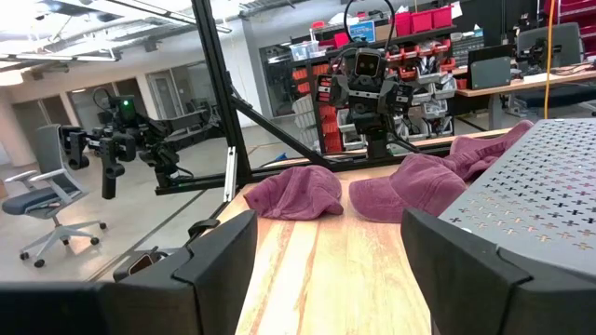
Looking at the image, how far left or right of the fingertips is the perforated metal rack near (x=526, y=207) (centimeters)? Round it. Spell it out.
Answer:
right: fourteen centimetres
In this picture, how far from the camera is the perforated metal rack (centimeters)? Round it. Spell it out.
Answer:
twenty centimetres
